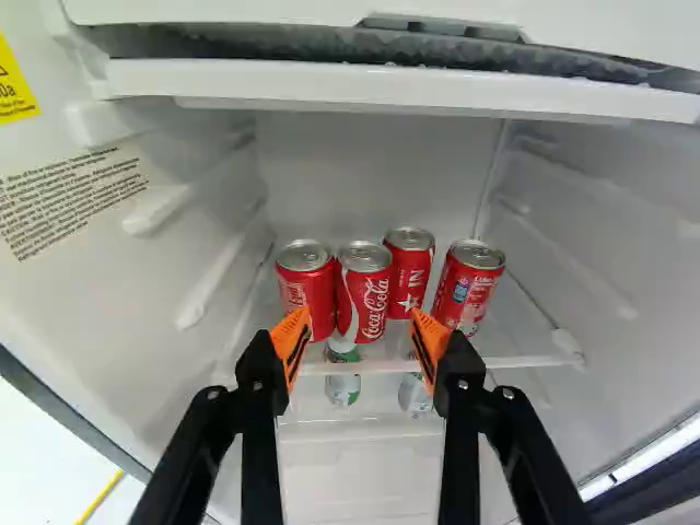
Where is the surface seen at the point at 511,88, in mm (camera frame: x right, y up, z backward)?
(81, 99, -138)

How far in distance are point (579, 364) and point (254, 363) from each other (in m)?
0.341

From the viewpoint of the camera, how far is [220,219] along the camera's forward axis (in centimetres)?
26.8

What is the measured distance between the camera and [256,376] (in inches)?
4.71

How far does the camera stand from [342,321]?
288mm

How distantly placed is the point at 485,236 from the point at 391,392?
12.58 inches

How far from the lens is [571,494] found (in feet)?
0.262

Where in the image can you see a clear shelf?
(502, 361)

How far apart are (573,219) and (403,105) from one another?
270mm

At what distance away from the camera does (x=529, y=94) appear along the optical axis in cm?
14.0

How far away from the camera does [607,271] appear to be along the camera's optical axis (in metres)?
0.258

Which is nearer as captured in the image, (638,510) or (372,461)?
(638,510)

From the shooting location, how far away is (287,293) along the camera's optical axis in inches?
10.25

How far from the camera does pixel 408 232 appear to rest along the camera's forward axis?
29.6 centimetres

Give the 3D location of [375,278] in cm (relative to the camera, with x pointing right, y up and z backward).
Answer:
(1.5, -0.5, -25.0)

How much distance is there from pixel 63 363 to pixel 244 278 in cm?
20.9

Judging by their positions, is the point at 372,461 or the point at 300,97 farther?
the point at 372,461

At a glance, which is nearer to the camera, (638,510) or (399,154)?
(638,510)
